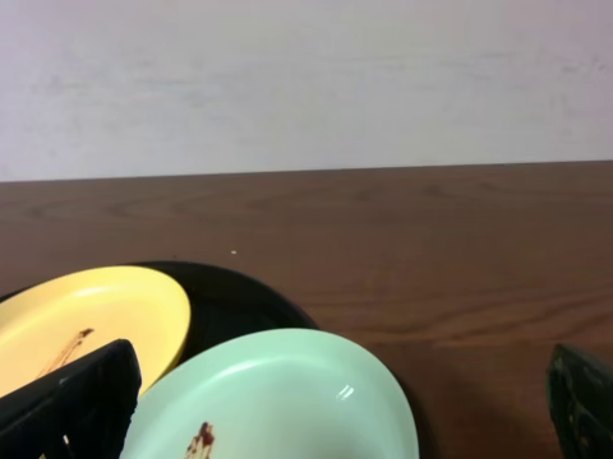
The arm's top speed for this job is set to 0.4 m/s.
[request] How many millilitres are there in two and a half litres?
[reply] There are 2,500 millilitres in two and a half litres.
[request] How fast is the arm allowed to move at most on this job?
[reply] Its top speed is set to 0.4 m/s.
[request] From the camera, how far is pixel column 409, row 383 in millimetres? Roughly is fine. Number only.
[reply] 288
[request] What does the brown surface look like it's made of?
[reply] Wood, or something with a wood-grain finish
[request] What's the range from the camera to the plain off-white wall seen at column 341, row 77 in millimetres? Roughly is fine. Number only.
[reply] 556
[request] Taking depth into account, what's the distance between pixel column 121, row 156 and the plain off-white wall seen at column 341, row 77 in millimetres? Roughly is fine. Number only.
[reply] 353
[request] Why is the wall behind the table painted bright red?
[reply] It isn't red; the wall is a pale, whitish colour.
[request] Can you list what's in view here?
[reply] Plates, a table, a wall and gripper fingers
